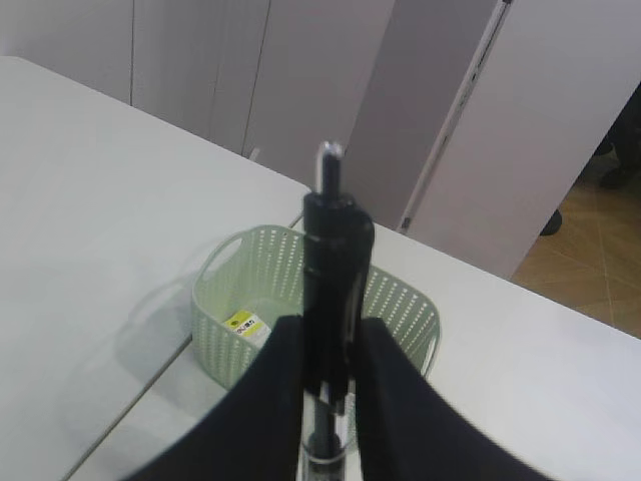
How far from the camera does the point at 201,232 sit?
61.9cm

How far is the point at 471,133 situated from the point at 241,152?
94.4 cm

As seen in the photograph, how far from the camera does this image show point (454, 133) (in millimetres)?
1413

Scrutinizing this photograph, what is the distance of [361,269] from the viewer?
10.7cm

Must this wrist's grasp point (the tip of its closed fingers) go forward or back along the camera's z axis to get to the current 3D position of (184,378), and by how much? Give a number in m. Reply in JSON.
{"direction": "forward", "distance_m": 0.332}

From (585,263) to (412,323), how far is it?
1922mm

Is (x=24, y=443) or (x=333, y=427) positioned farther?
(x=24, y=443)

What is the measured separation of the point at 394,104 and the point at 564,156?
51.6 centimetres

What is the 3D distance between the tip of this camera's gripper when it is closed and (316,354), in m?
0.009

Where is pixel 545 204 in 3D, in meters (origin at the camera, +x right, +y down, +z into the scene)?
(0.644, -0.053, 1.425)

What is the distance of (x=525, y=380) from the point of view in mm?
550

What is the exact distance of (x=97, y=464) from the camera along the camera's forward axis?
37.7 centimetres

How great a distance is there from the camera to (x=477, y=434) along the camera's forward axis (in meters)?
0.073

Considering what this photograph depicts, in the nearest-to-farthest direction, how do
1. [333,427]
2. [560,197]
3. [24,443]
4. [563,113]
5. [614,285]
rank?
[333,427]
[24,443]
[563,113]
[560,197]
[614,285]

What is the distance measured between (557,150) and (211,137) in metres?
1.087

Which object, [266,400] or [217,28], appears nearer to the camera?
[266,400]

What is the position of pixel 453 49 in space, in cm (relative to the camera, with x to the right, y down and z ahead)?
(36.2, -47.7, 136.2)

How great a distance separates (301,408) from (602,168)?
3399 millimetres

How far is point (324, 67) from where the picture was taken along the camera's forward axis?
1.652 metres

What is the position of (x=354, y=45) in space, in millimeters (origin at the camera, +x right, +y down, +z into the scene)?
(105, -566, 1577)

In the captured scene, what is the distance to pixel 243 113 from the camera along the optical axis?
6.072 feet

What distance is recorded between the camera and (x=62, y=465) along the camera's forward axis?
0.370 m

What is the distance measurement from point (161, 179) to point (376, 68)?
106.7 cm

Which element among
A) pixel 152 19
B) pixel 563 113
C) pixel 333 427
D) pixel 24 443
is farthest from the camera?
pixel 563 113

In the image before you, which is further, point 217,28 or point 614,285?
point 614,285

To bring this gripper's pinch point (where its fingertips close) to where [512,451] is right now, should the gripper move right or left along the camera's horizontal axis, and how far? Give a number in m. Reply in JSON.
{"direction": "right", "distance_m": 0.179}

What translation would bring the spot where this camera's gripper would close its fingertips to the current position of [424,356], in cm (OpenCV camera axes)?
(9.0, 8.7, 32.2)
